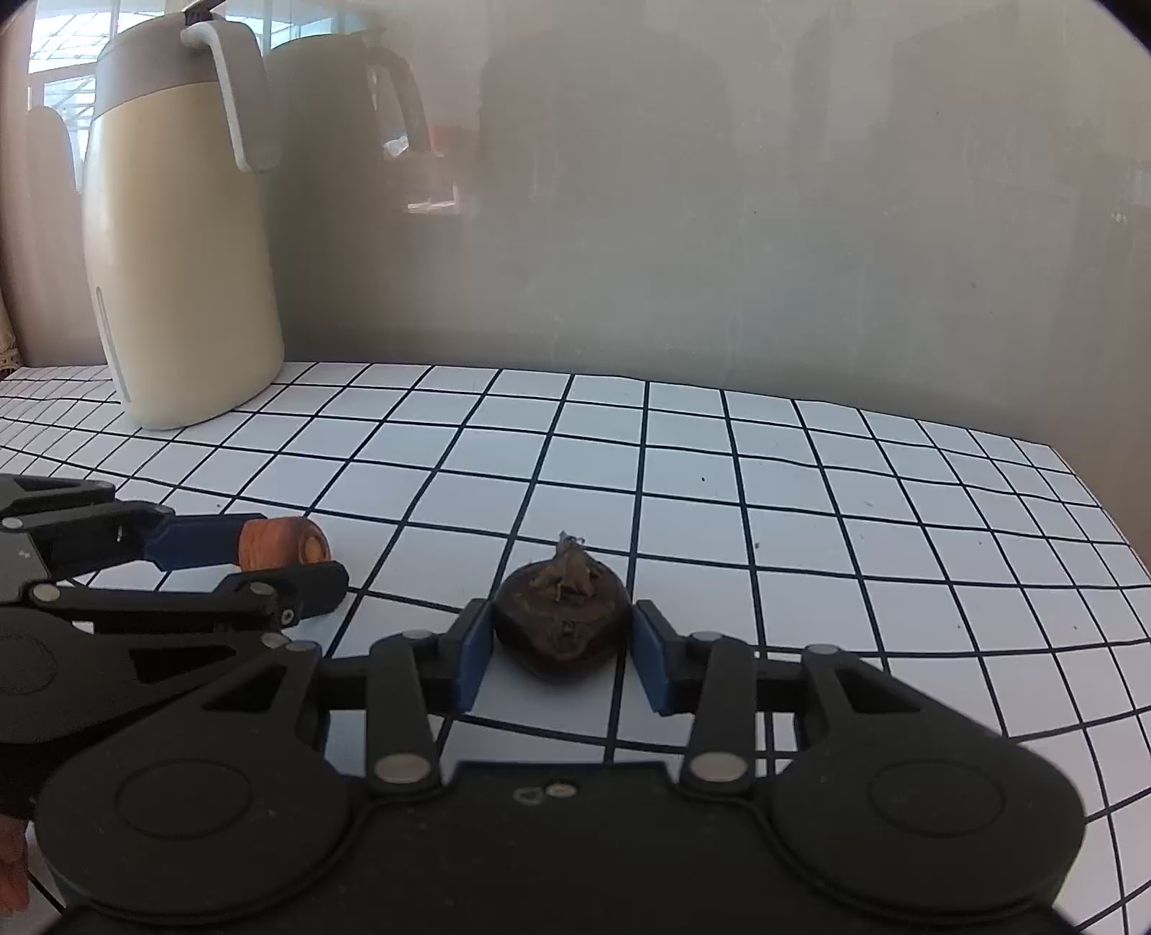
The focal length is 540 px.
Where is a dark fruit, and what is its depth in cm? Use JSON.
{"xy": [561, 615], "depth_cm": 13.6}
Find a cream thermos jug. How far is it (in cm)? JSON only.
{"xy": [181, 137], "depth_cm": 19.5}
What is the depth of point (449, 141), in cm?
28.7
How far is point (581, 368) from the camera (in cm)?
35.9
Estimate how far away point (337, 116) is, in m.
0.280
